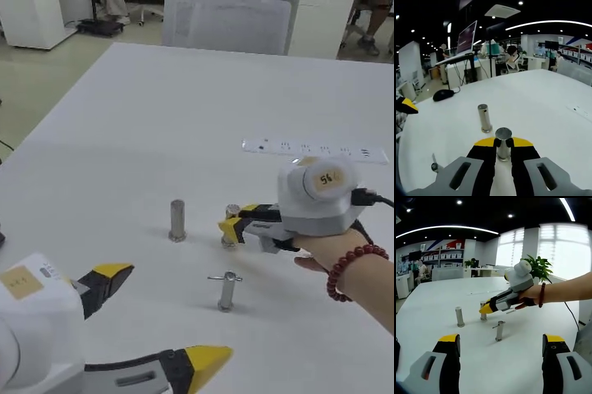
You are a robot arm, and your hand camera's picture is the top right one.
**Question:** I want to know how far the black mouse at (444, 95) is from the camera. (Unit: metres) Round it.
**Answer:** approx. 0.34 m

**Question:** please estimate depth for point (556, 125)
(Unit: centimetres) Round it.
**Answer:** approx. 17 cm

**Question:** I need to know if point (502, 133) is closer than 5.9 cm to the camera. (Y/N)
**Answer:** N

